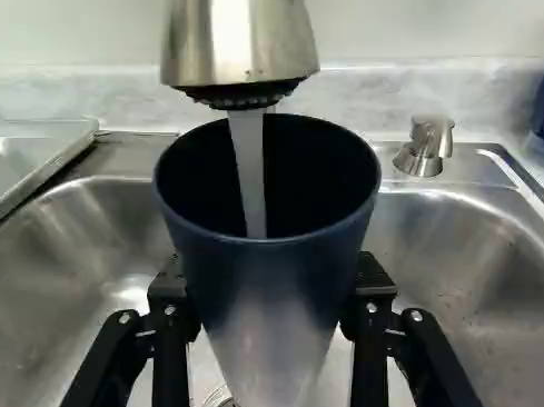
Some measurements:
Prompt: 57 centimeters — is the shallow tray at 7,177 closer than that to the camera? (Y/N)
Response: Y

